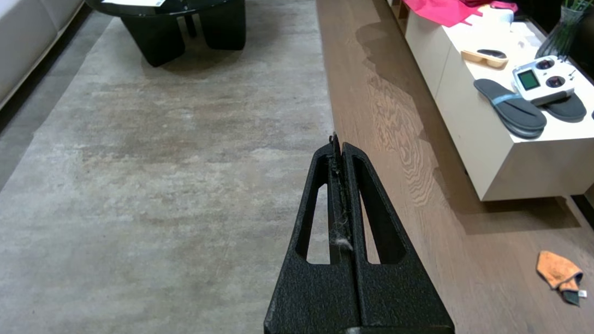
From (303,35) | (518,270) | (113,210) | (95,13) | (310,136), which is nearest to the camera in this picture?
(518,270)

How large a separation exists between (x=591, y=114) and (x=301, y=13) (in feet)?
6.123

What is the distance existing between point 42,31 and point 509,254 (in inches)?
99.00

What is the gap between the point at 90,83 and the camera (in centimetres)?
200.1

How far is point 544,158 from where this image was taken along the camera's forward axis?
3.488 feet

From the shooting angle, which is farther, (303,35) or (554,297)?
(303,35)

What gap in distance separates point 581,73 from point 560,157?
443mm

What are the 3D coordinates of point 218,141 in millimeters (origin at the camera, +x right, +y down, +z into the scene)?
(-362, -113, 1635)

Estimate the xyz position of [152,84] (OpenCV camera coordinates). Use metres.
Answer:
(-0.793, -0.448, 1.959)

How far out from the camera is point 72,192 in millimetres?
1479

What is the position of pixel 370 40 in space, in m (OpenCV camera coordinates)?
(0.452, -0.781, 2.173)

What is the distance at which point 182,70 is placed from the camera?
80.41 inches

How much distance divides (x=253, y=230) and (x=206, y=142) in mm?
537

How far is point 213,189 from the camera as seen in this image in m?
1.451

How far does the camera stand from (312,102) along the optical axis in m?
1.798

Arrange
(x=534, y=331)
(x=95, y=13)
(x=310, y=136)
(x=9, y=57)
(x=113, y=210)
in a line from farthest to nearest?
(x=95, y=13)
(x=9, y=57)
(x=310, y=136)
(x=113, y=210)
(x=534, y=331)

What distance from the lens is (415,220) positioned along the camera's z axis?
51.32 inches

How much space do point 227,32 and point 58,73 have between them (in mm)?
1010

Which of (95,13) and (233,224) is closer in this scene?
(233,224)

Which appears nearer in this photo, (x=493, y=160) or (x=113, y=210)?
(x=493, y=160)

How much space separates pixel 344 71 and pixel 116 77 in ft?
4.239

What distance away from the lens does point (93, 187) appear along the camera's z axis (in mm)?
1491

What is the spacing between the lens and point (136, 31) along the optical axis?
1869mm
